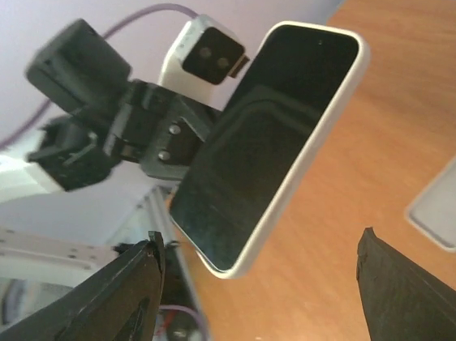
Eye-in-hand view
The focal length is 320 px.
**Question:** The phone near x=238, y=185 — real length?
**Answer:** 14.7 cm

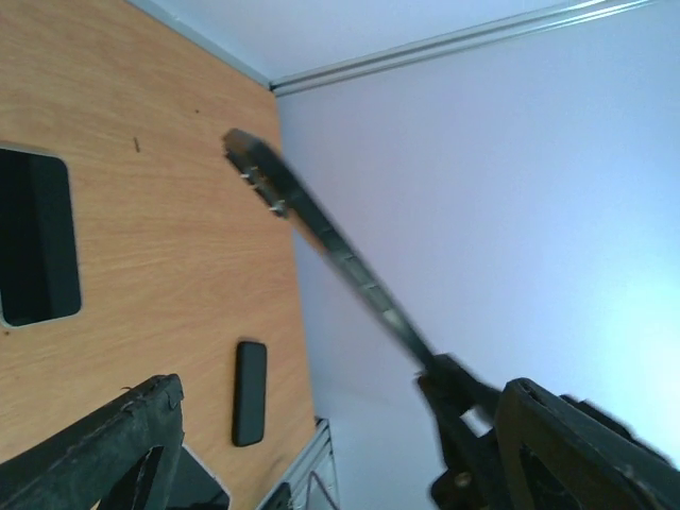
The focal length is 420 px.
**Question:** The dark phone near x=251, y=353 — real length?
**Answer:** 15.0 cm

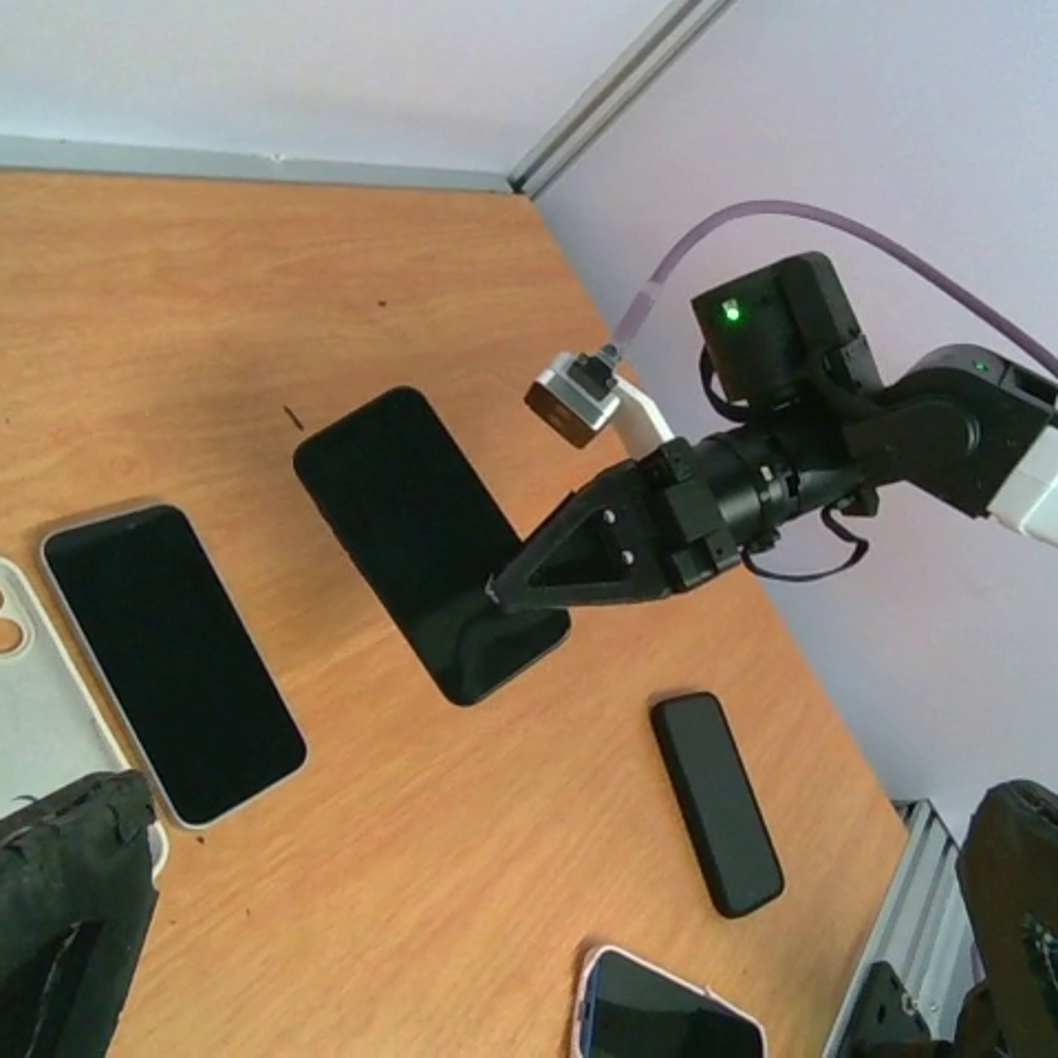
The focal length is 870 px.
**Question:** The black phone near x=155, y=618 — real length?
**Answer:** 14.5 cm

